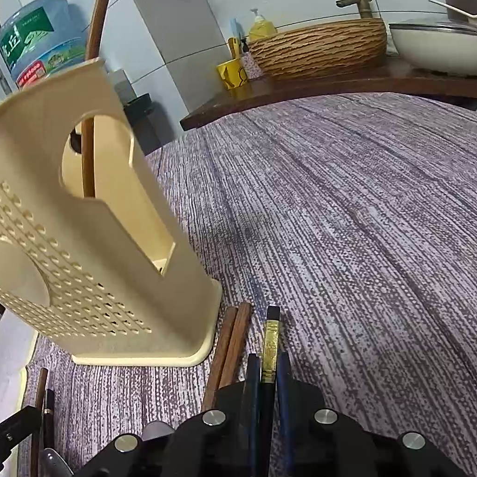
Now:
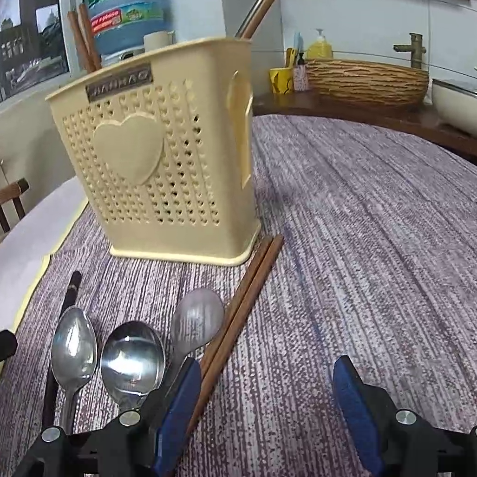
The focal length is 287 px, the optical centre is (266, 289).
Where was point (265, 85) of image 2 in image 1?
[217, 83]
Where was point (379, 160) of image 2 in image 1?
[357, 136]
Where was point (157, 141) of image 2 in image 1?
[28, 263]
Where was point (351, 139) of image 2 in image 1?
[319, 118]
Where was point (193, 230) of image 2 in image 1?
[131, 338]
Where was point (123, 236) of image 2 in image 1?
[72, 347]
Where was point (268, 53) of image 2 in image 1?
[210, 50]
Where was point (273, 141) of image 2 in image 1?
[229, 150]
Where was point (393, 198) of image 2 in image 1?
[388, 189]
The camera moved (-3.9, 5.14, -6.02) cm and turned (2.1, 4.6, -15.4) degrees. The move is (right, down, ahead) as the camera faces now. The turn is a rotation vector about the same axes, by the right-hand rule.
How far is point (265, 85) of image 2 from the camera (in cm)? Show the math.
Same point in image 1: (217, 83)
Lens distortion: too large to triangulate
Estimated depth ≈ 87.2 cm
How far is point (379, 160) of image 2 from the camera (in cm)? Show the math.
Same point in image 1: (357, 136)
Lens distortion: too large to triangulate
Estimated depth ≈ 34.8 cm
